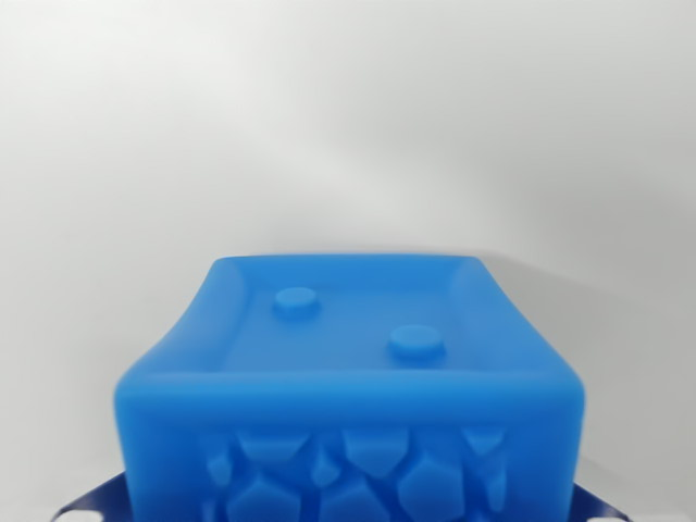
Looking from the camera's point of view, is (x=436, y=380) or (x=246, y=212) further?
(x=246, y=212)

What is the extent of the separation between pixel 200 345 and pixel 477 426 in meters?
0.04

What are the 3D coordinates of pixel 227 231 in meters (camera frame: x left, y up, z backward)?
(0.027, 0.007, -0.117)

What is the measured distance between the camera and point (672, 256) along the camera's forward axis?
0.12 metres

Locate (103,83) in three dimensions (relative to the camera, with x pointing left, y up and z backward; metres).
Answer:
(0.049, 0.035, -0.108)

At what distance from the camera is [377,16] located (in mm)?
105

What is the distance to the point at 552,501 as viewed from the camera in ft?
0.24

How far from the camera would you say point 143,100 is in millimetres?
109

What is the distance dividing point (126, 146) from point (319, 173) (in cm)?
3.9

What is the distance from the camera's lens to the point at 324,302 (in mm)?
93

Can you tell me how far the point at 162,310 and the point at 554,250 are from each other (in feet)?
0.28

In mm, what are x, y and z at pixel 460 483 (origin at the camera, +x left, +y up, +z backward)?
(-13, -28, -71)

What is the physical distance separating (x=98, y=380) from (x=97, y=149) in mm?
52

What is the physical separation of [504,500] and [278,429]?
0.03 metres

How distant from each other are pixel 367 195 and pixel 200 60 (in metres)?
0.04

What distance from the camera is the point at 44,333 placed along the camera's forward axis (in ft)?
0.40

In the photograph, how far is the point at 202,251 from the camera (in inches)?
4.64

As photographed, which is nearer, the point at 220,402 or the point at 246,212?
the point at 220,402

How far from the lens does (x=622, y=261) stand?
0.392ft

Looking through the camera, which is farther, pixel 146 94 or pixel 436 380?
pixel 146 94

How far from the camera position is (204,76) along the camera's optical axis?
0.11 meters
